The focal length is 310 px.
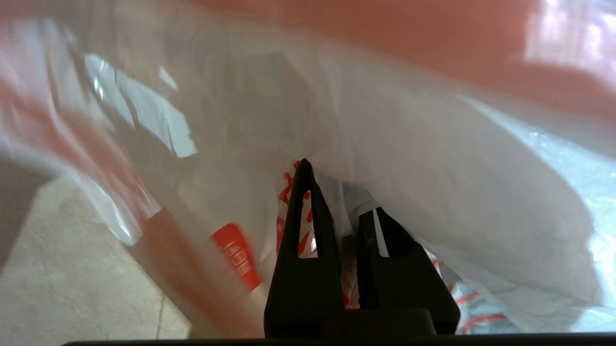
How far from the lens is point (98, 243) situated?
0.393 meters

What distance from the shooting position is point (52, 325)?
0.427 meters

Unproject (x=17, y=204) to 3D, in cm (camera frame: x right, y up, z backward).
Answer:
(-33.9, -3.1, -36.9)

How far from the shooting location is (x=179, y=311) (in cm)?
44.1

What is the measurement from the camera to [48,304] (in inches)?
16.39

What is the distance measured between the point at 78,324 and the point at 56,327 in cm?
2.9

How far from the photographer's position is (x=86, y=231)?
15.23 inches

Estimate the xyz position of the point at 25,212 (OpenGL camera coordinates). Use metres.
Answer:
(-0.333, -0.040, -0.372)

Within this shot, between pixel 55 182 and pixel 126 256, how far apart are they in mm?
121

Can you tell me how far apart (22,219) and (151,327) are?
21.5 cm

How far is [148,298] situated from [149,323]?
0.145ft

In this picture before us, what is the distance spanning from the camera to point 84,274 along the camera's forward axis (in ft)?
1.333

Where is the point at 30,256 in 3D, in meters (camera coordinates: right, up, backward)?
(-0.343, -0.099, -0.391)

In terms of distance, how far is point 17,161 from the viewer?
35.2 centimetres

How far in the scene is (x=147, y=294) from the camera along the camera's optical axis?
42.5cm

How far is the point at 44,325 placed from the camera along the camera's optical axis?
426 millimetres
